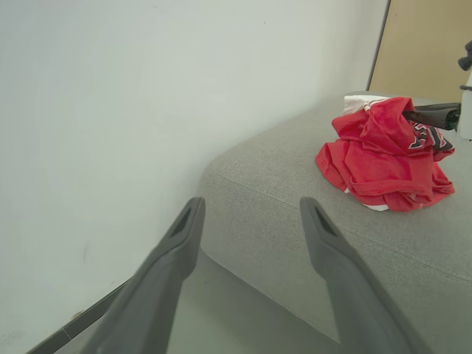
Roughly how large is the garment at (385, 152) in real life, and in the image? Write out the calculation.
True span: about 15.7 cm
Endpoints: (383, 208), (388, 98)
Span in pixels = sqrt((388 - 383)^2 + (208 - 98)^2) = 110 px
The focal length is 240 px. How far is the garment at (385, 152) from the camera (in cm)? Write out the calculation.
Depth = focal length * true span / span in pixels = 240 * 15.7 / 110 = 34.3 cm
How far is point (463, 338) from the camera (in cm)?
28.7
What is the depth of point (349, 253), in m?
0.075
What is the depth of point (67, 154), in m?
0.387
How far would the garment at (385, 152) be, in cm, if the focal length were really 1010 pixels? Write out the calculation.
Depth = focal length * true span / span in pixels = 1010 * 15.7 / 110 = 144.2 cm
